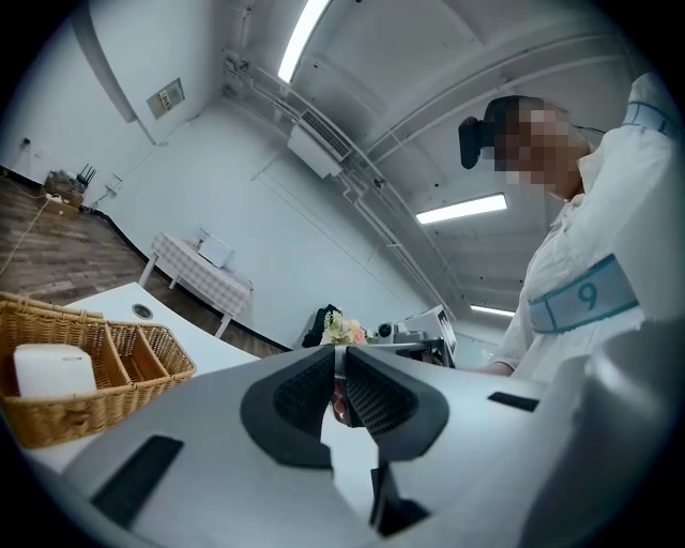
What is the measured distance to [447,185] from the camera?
7.354 feet

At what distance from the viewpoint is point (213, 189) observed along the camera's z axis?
6.252 feet

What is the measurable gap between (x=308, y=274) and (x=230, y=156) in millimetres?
2373

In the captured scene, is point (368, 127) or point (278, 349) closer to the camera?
point (368, 127)

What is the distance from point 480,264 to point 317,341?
427.5cm

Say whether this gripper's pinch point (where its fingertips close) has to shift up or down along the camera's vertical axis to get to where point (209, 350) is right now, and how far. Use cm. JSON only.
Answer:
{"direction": "down", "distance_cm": 18.5}

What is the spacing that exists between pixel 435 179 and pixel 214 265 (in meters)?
3.357

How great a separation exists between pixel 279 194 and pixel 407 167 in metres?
2.188

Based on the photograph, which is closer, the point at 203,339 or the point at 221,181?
the point at 203,339

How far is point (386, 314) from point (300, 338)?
207.9 cm

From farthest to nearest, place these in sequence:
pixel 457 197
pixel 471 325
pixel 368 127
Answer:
pixel 471 325 → pixel 457 197 → pixel 368 127

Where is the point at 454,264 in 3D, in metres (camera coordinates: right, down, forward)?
(3.211, -0.169, 4.115)

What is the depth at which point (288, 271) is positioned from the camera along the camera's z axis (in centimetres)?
258.0

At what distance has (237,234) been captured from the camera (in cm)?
215.6

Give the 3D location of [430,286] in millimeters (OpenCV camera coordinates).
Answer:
(2118, 374, 3597)

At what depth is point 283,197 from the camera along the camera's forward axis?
2457 millimetres

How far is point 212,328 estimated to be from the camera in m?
1.652

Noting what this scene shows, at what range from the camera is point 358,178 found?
2498 millimetres

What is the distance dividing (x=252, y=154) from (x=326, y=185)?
55.85 inches

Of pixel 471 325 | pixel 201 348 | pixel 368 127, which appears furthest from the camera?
pixel 471 325

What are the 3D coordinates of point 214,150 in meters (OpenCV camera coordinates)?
(-2.033, -1.919, 1.806)

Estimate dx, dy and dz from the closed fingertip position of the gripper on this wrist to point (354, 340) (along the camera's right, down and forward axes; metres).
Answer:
(0.026, 0.140, 0.313)

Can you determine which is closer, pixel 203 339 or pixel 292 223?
pixel 203 339

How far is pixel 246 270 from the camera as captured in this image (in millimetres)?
2259

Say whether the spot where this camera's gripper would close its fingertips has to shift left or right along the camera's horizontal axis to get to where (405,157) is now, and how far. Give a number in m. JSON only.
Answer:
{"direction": "right", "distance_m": 1.005}

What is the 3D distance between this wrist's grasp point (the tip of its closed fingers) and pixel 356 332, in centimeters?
34.7

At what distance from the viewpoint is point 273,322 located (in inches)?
98.04
